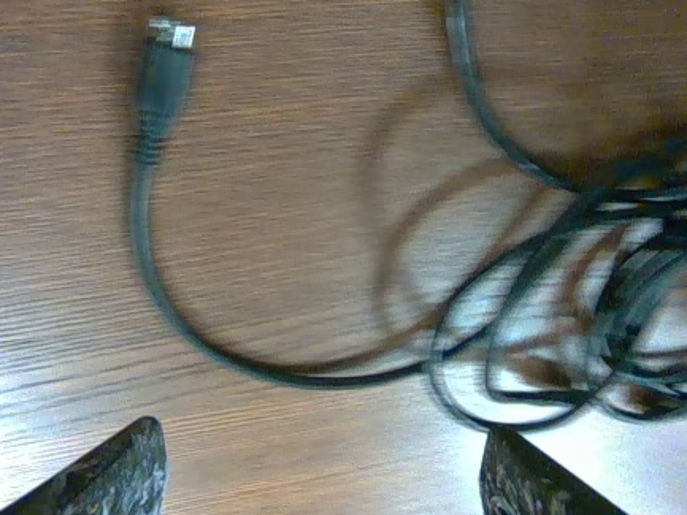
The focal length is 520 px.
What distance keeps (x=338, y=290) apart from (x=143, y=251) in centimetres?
7.6

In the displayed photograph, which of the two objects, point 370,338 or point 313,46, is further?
point 370,338

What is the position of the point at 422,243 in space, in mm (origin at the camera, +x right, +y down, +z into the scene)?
(32, -6, 208)

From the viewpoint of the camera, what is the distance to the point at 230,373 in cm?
21.5

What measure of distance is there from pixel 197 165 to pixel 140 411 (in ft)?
0.358

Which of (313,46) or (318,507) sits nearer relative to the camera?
(313,46)

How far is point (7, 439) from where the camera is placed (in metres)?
0.206

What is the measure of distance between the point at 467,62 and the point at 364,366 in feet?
0.428

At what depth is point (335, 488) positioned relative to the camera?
25.8 centimetres

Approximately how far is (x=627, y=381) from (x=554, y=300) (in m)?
0.073

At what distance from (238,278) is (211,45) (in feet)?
0.272

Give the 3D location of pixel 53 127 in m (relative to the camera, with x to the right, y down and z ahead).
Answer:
(-0.093, -0.042, 0.163)

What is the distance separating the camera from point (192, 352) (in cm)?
20.7

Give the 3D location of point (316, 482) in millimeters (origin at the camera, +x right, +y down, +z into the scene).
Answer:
(-13, 112, 252)

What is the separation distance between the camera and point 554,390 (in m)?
0.260

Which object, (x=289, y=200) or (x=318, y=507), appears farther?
(x=318, y=507)

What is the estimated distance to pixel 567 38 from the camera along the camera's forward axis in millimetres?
186

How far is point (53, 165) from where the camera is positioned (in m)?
0.168

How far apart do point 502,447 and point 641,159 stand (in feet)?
0.565

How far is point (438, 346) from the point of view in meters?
0.232

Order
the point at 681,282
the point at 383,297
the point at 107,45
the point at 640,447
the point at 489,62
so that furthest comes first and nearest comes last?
the point at 640,447
the point at 681,282
the point at 383,297
the point at 489,62
the point at 107,45

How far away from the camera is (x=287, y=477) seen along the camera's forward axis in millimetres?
247

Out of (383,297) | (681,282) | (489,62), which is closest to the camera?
(489,62)
